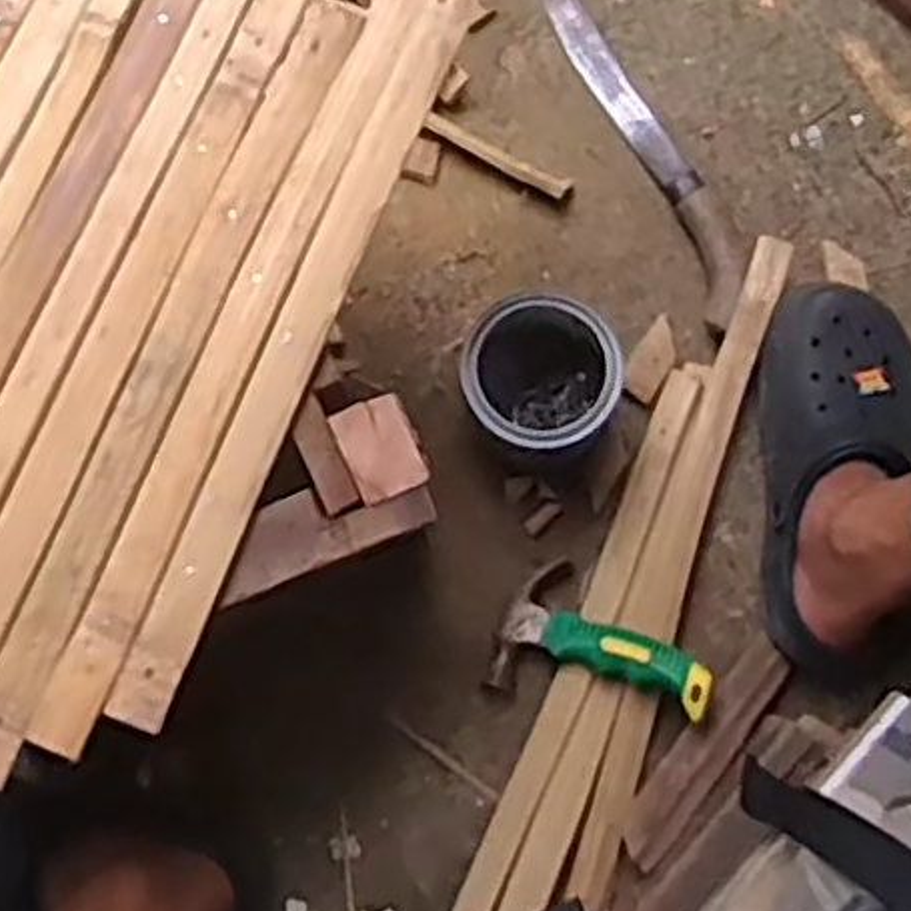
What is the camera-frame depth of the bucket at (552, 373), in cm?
87.0
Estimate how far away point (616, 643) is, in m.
0.83
